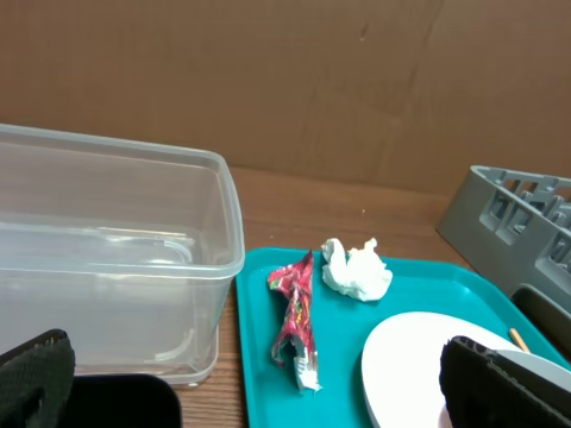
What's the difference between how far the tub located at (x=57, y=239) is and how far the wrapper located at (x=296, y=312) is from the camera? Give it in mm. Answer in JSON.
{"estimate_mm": 61}

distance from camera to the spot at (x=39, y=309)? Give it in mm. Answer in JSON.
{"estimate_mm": 209}

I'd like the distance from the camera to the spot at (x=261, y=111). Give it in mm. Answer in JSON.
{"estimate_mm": 586}

